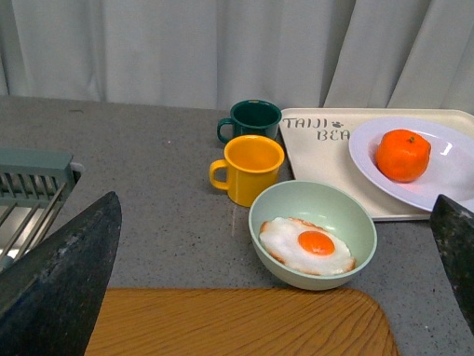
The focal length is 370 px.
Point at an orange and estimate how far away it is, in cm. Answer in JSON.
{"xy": [403, 151], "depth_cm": 51.5}
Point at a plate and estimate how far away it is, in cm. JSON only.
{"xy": [459, 159], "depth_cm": 59.8}
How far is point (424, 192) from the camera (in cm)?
53.3
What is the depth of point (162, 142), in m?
0.609
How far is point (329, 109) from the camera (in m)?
0.687
